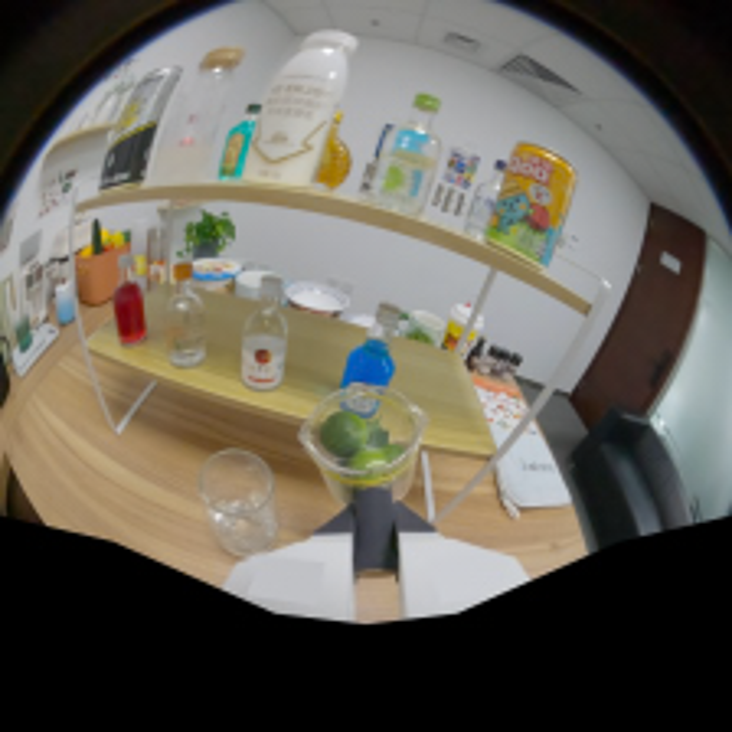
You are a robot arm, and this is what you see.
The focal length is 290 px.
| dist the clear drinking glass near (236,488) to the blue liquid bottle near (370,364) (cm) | 18.7 |
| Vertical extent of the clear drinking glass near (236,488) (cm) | 13.5 |
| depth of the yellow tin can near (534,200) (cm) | 14.0 |
